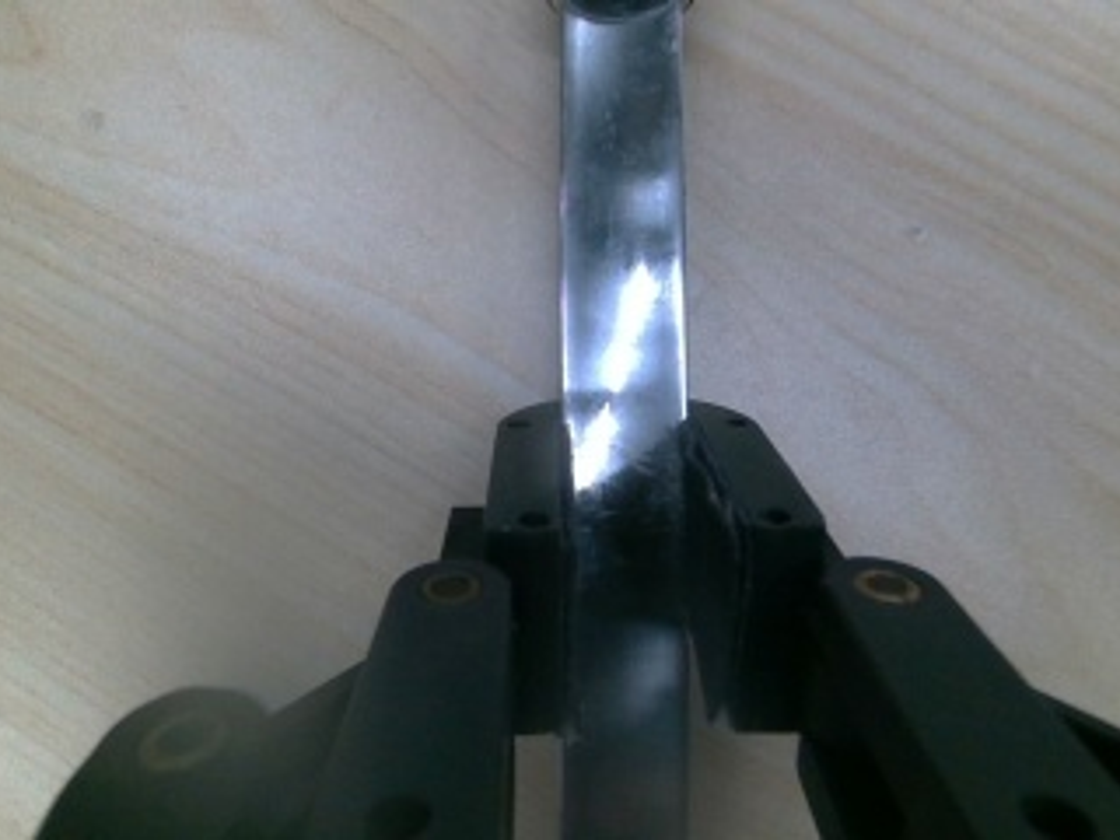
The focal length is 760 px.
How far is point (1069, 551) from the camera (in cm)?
11.0
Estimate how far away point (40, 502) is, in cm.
11.5
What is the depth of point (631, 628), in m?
0.08
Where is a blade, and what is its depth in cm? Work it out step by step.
Location: (631, 253)
Edge pixels: (569, 420), (681, 419)
Size in the image = √((681 − 569)² + (420 − 419)²) = 112 px
Physical size ≈ 1.3 cm
Depth = focal length × physical size ÷ size in the image = 760 × 1.3 ÷ 112 = 8.8 cm
